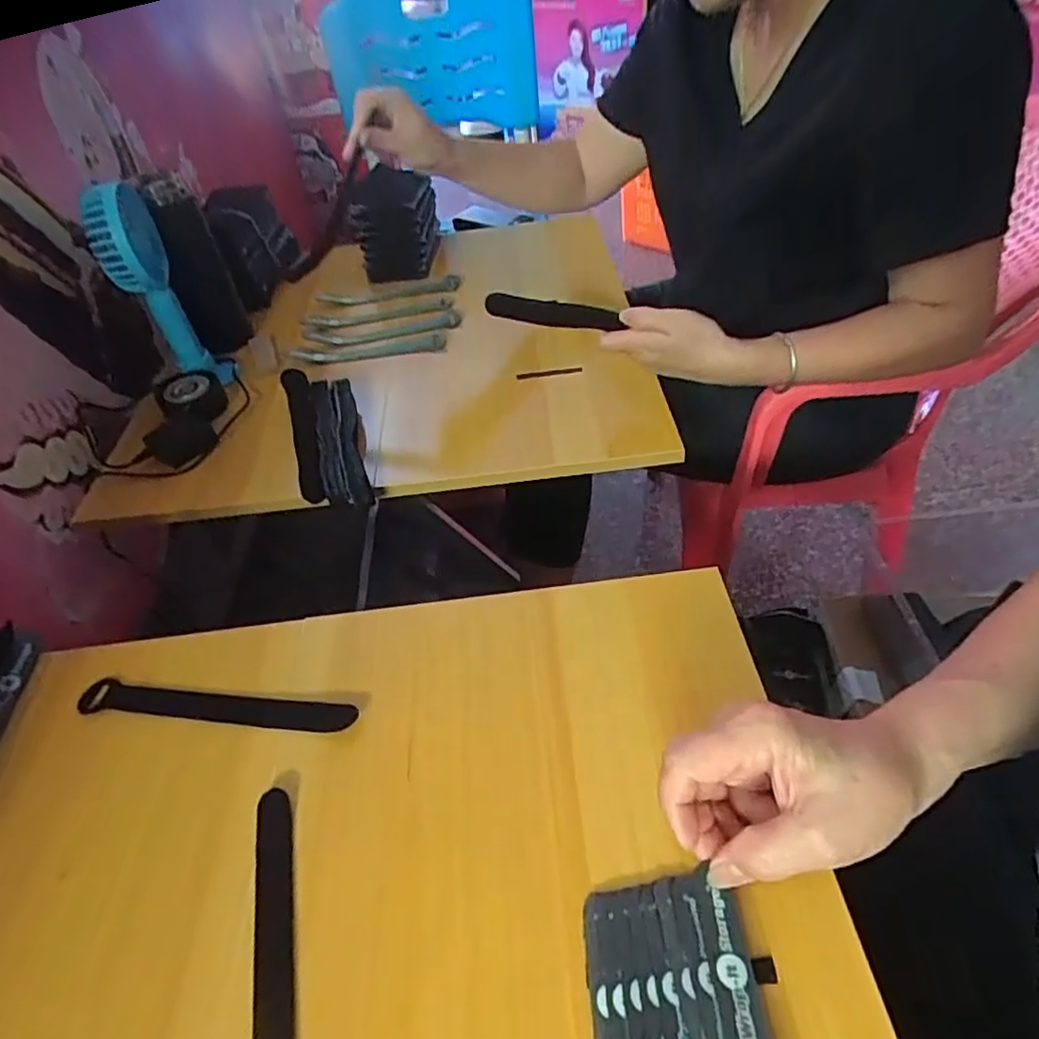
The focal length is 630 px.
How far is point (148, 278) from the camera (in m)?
0.65
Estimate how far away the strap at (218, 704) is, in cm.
40.5
